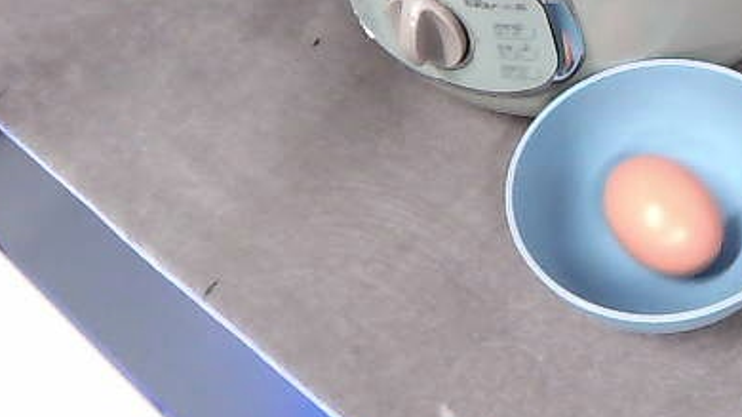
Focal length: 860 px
Input: Does the egg have a width larger than 3.9 inches?
Output: no
Input: What's the distance from my viewpoint to the bowl?
Output: approx. 14.6 inches
